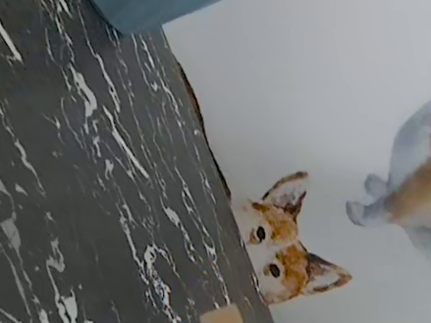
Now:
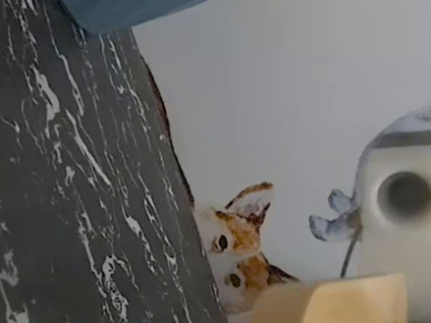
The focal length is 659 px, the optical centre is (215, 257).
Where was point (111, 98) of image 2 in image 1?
[146, 95]
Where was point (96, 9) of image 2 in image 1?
[127, 9]
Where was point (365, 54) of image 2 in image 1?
[395, 37]
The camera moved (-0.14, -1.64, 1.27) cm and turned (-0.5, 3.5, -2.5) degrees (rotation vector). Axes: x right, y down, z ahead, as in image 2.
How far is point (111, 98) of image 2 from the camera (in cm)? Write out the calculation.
Match in image 1: (146, 95)
Lens distortion: small, but non-square pixels can throw off triangulation
Depth ~ 65.0 cm
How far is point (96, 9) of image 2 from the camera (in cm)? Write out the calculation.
Match in image 1: (127, 9)
Lens distortion: small, but non-square pixels can throw off triangulation
Depth ~ 60.0 cm
